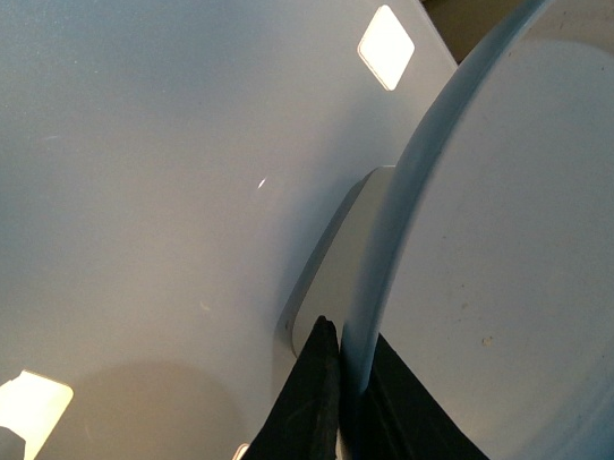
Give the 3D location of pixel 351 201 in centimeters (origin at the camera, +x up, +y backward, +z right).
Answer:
(3.3, -51.8, 5.1)

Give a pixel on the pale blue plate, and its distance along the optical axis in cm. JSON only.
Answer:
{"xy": [528, 262], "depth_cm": 14.5}

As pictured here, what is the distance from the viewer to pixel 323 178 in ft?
1.623

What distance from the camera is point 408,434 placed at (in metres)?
0.067

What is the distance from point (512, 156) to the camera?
5.05 inches

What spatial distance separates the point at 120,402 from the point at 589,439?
1.084 ft

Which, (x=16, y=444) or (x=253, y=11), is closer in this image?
(x=16, y=444)

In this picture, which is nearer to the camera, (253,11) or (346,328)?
(346,328)

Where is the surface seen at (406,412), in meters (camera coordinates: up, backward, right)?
(-0.029, -0.071, 0.016)

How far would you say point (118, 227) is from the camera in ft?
1.189

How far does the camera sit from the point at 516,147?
128 millimetres

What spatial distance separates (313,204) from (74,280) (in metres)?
0.244

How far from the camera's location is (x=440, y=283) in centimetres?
12.6

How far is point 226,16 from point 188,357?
0.312 meters

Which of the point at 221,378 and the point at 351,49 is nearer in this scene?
the point at 221,378

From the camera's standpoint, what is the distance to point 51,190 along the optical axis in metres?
0.331

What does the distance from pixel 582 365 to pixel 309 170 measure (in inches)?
13.29

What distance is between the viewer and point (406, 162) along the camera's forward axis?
0.290 ft
